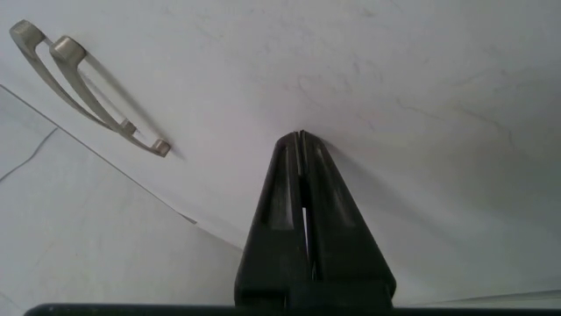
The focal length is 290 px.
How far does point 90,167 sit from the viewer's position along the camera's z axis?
3.316 feet

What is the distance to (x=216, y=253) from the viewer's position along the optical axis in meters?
0.808

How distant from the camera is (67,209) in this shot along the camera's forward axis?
94.3 cm

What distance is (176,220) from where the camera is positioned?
33.96 inches

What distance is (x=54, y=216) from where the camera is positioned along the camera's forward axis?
94.3 centimetres

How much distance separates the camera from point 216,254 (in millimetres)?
804

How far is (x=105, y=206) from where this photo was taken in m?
0.923
